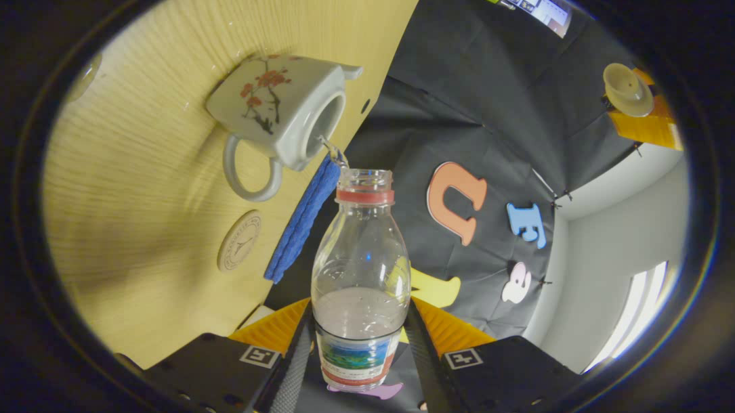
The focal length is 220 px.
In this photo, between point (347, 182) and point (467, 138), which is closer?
point (347, 182)

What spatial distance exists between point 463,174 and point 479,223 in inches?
10.28

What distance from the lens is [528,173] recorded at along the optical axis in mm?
1094

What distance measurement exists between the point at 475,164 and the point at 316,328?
1.050 m

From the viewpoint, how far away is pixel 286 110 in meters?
0.066

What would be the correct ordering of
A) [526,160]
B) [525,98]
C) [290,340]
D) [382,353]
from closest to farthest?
1. [290,340]
2. [382,353]
3. [525,98]
4. [526,160]

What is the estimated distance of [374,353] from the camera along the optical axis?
104mm

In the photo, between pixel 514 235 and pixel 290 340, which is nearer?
pixel 290 340

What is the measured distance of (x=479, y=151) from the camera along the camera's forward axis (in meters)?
0.961

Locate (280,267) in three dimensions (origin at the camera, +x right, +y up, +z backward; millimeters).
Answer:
(-198, -160, -456)

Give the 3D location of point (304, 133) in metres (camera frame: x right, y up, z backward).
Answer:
(-0.024, 0.032, -0.076)

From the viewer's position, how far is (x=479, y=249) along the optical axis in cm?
83.7

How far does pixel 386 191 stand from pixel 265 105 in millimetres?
73

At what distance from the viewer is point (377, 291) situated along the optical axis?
10.4 cm

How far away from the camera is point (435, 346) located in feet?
0.250

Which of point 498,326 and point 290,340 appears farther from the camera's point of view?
point 498,326

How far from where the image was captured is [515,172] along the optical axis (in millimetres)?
1046

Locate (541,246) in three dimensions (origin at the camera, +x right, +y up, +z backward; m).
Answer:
(1.077, -0.284, -1.013)

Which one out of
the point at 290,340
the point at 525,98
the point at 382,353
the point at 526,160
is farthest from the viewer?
the point at 526,160

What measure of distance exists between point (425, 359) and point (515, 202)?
124.8 cm

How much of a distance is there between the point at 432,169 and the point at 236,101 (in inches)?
33.68

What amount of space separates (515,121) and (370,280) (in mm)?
1153

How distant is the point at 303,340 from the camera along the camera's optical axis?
9.1 cm
